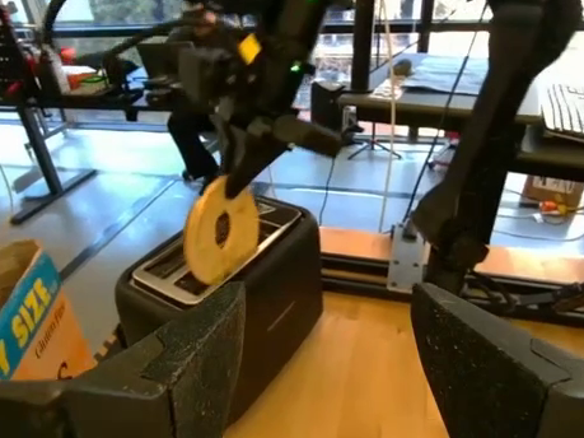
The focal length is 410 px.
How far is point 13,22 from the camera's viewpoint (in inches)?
70.81

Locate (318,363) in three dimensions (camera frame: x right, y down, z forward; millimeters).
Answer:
(35, 187, 531)

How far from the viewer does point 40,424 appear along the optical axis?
0.036 meters

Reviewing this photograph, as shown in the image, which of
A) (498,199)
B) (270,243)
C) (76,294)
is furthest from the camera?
(76,294)

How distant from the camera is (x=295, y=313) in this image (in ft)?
1.666

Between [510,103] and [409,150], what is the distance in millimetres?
3015

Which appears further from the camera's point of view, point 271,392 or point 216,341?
point 271,392

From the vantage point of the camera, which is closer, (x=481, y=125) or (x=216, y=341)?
(x=216, y=341)

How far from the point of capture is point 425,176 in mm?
2997

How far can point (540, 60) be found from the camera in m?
0.425

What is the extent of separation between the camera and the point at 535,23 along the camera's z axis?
0.401 meters

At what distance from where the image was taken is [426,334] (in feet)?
0.314

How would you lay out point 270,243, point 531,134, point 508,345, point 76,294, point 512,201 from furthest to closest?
point 512,201, point 76,294, point 531,134, point 270,243, point 508,345

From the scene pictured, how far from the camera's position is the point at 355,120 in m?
1.128

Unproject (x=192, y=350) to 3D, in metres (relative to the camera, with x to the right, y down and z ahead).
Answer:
(-0.016, 0.022, 0.067)

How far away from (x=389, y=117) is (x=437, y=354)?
3.205ft

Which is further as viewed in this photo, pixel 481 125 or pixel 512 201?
pixel 512 201

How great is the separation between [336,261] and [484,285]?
0.227 metres

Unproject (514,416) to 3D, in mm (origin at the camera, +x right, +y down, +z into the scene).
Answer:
(36, 32, 65)

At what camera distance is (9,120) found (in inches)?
148.21

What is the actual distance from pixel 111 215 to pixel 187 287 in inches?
97.40

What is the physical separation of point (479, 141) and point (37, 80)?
7.039ft

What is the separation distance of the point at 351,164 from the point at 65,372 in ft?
9.855
